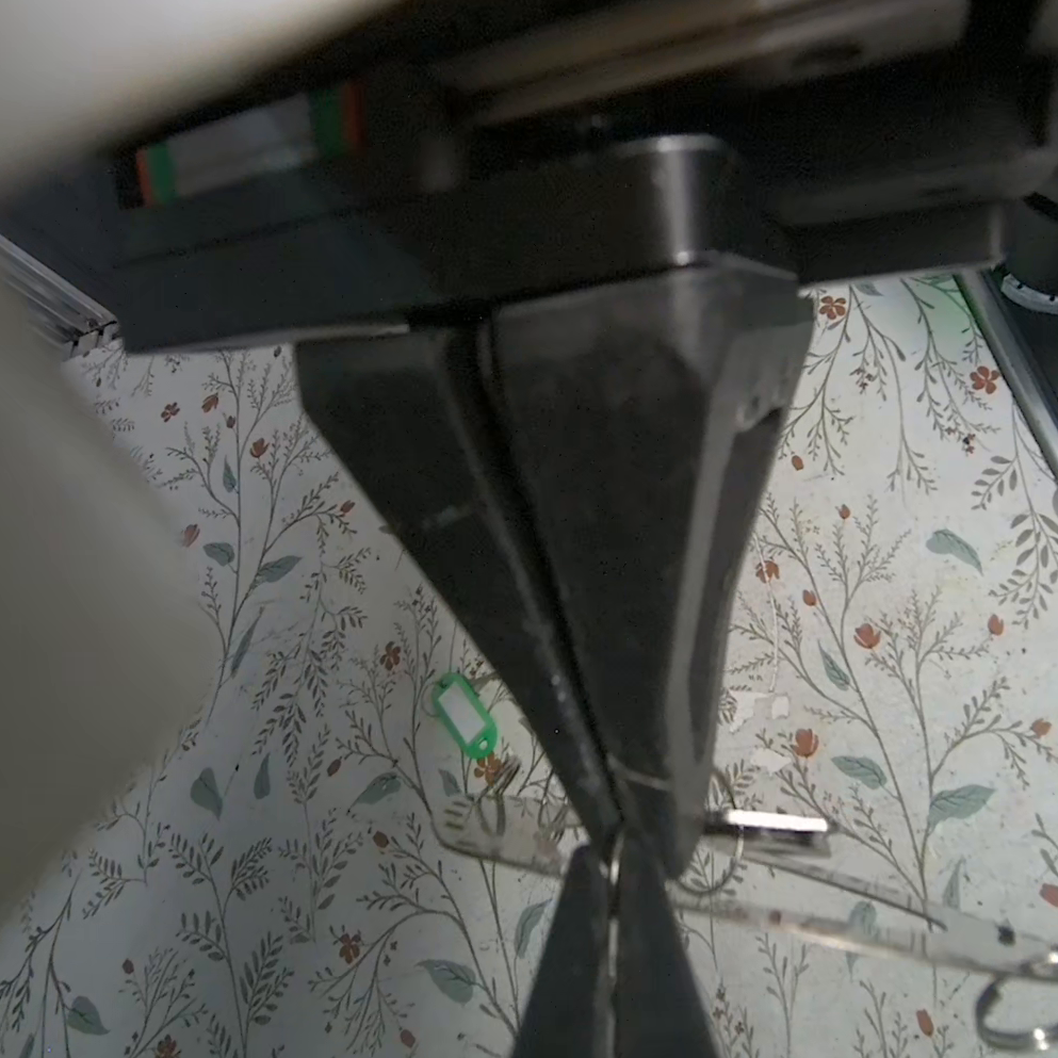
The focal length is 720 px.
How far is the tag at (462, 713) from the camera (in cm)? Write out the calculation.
Physical size ~ 4.9 cm
Edges: (441, 678), (489, 757)
Apparent size = sqrt((489 - 441)**2 + (757 - 678)**2) = 92 px
Depth = focal length * physical size / apparent size = 720 * 4.9 / 92 = 38.3 cm
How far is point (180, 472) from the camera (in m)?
0.55
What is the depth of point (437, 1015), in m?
0.34
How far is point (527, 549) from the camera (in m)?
0.08
